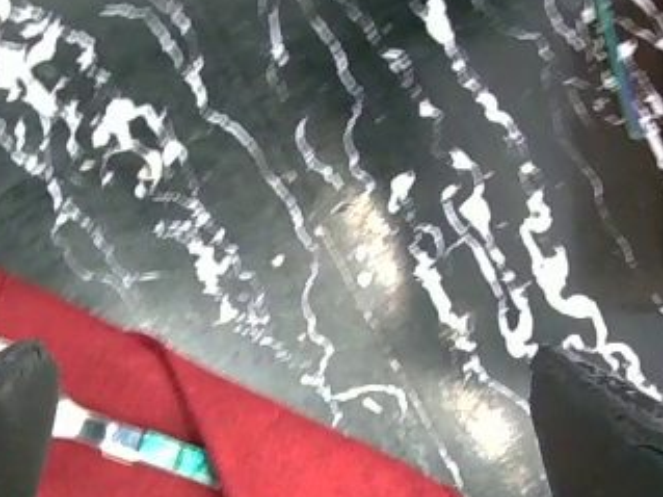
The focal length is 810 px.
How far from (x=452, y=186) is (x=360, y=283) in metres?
0.080

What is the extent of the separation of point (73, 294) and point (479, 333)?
0.217 metres

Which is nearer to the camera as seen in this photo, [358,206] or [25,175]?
[25,175]

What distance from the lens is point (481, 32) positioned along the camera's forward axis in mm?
473

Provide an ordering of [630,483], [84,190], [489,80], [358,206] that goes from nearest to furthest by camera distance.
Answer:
[630,483], [84,190], [358,206], [489,80]

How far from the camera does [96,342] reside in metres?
0.346

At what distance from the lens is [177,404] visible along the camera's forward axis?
356 mm

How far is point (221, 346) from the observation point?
388 mm

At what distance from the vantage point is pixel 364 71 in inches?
17.26

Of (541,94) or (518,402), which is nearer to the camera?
(518,402)

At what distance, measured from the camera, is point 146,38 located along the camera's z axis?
0.391m

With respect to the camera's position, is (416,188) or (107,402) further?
(416,188)

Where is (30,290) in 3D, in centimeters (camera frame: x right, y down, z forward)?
(-12.9, 1.8, 34.1)

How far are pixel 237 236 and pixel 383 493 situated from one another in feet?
0.470

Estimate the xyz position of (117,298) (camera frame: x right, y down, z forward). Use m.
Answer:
(-0.099, 0.023, 0.371)

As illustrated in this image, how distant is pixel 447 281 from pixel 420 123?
0.289 feet

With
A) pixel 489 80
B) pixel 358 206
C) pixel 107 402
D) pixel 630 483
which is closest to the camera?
pixel 630 483

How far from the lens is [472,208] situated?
0.456 metres

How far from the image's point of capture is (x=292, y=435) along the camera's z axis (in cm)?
37.4

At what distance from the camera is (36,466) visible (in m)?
0.135

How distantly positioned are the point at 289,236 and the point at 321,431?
9.8 cm

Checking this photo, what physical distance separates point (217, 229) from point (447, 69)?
0.543 ft

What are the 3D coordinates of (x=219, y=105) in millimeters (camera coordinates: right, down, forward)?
(-56, -71, 402)
